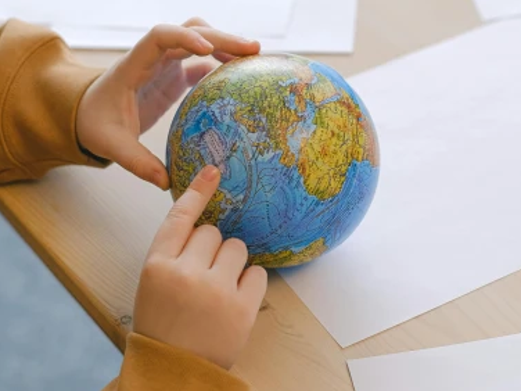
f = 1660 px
width check, the small globe vs 6.2cm: is it wider
a: Yes
b: No
a
Work out how far the small globe is from the camera's viewpoint.
a: 50.0cm
b: 90.1cm
b
